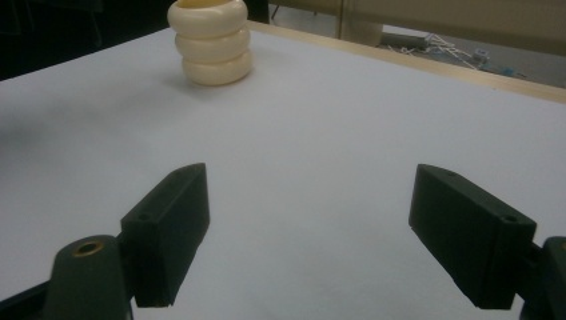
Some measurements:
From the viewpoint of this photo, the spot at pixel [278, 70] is 43.7 cm away.
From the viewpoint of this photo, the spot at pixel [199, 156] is 29.5 cm away.
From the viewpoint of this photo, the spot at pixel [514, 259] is 7.0 cm away.
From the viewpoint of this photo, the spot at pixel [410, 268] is 19.6 cm away.
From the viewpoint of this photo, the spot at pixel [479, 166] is 26.5 cm away.
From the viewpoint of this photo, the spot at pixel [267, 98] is 37.6 cm away.
